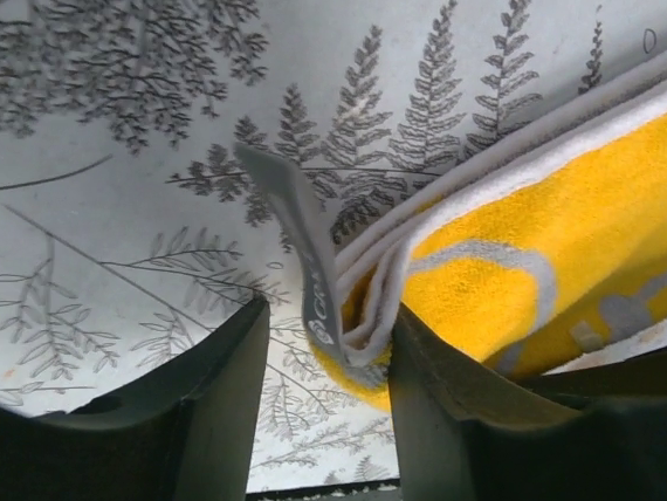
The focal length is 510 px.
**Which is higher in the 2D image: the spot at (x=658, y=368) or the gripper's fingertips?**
the gripper's fingertips

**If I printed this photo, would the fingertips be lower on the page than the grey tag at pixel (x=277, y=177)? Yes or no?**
yes

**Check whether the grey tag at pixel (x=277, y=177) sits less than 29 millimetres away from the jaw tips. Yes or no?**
no

